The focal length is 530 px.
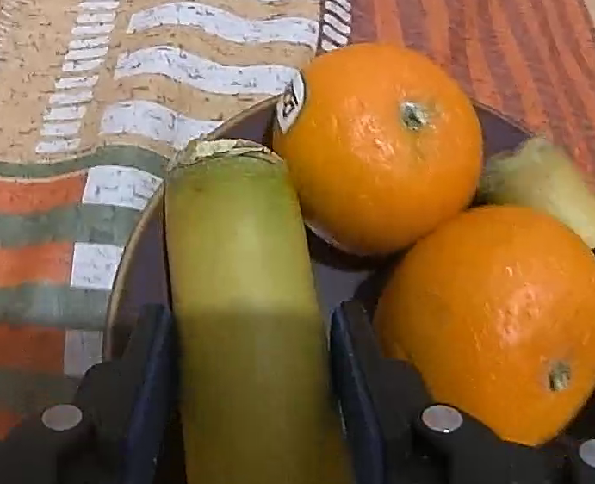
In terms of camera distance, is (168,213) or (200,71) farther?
(200,71)

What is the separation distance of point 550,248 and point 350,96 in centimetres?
6.4

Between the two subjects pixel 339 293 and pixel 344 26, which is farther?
pixel 344 26

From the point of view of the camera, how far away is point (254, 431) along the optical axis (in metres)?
0.096

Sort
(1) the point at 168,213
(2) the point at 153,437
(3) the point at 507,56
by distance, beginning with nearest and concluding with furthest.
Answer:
(2) the point at 153,437 → (1) the point at 168,213 → (3) the point at 507,56

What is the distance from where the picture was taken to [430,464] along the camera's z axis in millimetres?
75

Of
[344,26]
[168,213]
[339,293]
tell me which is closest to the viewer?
[168,213]

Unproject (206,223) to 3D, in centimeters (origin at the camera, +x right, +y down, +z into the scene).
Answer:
(-2.1, -0.4, 12.0)

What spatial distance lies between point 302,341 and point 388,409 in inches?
1.04

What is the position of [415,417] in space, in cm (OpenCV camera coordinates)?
(1.9, 2.9, 8.2)

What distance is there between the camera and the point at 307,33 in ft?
0.627

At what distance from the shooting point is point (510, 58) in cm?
22.9

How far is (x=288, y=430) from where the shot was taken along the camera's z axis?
0.097 meters

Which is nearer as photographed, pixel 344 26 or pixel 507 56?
pixel 344 26

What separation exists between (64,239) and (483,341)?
0.114 metres

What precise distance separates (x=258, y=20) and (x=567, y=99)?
157 mm

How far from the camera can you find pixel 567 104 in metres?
0.230

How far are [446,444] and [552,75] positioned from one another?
8.78 inches

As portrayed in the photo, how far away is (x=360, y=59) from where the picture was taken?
0.139 metres

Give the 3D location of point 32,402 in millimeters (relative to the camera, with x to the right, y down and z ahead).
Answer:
(-71, 45, 127)

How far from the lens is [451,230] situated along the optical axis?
12.6cm

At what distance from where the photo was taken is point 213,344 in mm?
104

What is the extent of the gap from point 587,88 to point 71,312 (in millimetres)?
260
